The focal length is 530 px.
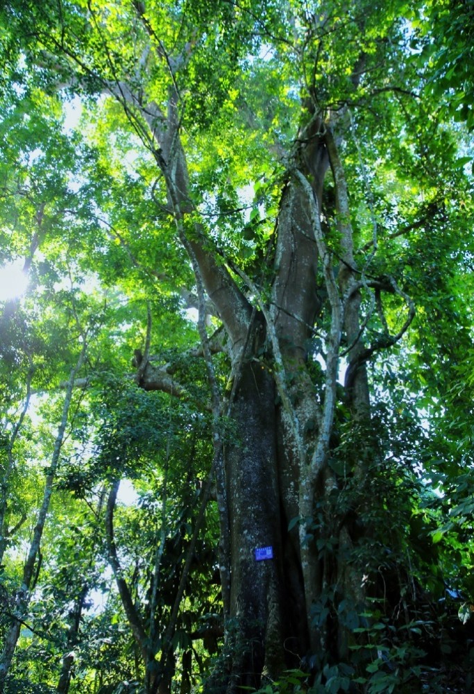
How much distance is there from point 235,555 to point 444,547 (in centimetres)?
190

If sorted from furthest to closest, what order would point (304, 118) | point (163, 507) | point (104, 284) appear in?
point (104, 284) > point (304, 118) > point (163, 507)

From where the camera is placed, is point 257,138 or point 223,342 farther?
point 257,138

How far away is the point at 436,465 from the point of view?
402 centimetres

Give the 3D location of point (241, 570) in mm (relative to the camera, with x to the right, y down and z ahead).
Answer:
(45, 2071, 4906)

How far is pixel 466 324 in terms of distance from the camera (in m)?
7.02

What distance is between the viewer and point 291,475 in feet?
18.3

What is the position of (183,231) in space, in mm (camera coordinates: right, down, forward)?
(-613, -1325, 6078)

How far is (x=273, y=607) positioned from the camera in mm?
4664

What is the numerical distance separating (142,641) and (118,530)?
1.16 metres

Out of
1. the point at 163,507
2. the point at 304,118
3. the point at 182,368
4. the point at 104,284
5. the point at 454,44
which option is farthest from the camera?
the point at 104,284

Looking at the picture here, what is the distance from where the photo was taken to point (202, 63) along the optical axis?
6.86 metres

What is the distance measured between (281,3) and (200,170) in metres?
3.28

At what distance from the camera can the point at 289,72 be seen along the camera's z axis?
8227 millimetres

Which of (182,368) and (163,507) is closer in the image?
(163,507)

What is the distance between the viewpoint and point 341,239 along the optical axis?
664 centimetres

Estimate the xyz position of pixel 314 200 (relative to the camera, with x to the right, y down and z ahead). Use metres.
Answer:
(0.85, -1.61, 5.82)

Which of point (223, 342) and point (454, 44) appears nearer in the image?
point (454, 44)

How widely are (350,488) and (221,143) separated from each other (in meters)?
6.64

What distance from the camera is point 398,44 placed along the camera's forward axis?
24.1 ft

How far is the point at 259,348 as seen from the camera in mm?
6305

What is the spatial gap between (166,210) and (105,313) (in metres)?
3.12

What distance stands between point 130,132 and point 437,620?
1086 cm
